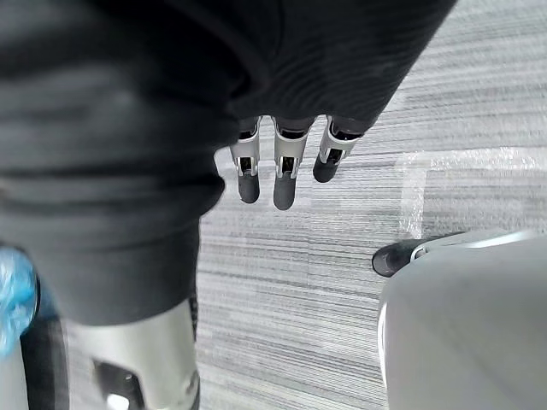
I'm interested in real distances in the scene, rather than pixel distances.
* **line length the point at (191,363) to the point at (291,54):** 84 mm.
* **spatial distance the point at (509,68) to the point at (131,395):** 667 mm.
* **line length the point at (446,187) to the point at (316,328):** 385 mm.
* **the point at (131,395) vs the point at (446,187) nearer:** The point at (131,395).
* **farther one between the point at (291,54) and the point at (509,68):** The point at (509,68).
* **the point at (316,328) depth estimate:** 567 mm.
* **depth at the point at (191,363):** 71 mm.
